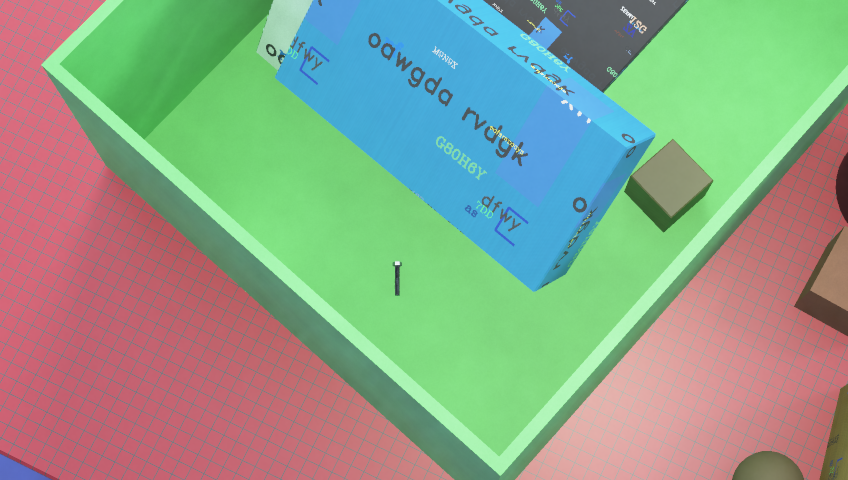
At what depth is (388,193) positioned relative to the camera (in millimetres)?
979

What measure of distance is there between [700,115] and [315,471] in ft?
1.006

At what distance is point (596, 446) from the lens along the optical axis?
94.5 cm

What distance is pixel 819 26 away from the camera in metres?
1.004

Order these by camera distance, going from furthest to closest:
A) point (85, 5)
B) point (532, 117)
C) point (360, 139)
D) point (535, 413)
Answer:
point (85, 5) > point (535, 413) > point (360, 139) > point (532, 117)

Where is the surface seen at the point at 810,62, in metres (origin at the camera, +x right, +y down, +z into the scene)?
(0.230, -0.106, 0.998)

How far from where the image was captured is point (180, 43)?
92.9 cm

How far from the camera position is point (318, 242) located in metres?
0.971

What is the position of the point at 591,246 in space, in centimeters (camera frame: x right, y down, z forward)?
(9.7, 0.4, 97.0)

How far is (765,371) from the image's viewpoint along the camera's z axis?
95.5 cm

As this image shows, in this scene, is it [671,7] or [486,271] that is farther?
[486,271]

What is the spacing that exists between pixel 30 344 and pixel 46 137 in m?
0.124

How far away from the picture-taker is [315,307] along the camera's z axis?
79.1 centimetres

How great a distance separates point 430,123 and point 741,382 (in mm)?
257

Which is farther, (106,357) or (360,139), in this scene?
(106,357)

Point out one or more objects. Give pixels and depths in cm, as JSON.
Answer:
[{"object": "box", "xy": [470, 122], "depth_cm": 81.7}]

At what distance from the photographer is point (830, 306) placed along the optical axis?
929 millimetres

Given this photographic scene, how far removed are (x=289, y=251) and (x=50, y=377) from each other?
0.154m
